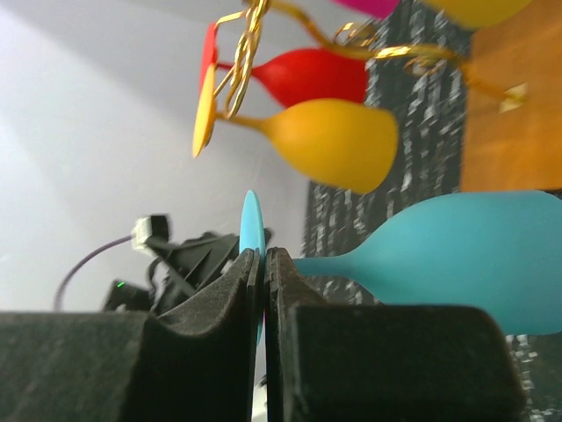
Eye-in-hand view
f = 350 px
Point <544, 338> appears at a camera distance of 33.4 centimeters.
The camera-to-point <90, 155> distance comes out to 77.5 centimeters.
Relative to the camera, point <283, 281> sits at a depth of 9.9 centimeters.
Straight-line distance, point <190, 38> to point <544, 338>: 89.1 centimeters.
